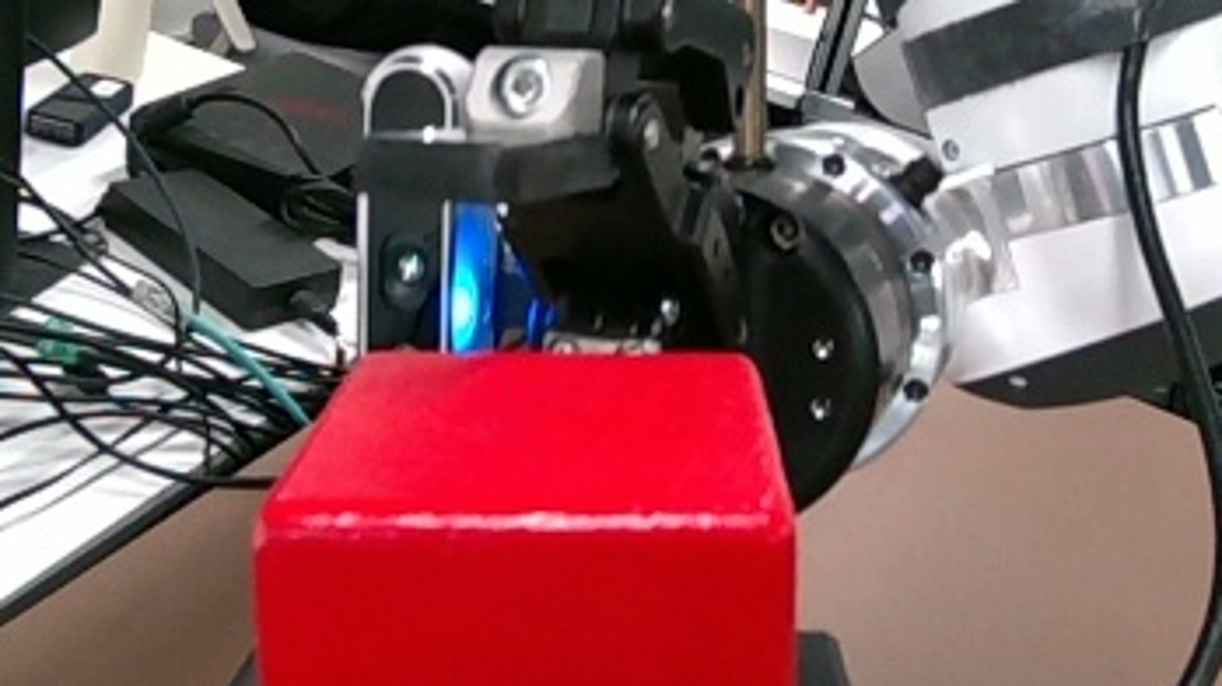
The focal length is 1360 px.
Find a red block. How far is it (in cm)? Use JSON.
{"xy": [523, 558], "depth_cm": 12.1}
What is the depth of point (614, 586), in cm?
12.2
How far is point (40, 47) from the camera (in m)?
1.026
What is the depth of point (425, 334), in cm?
28.8
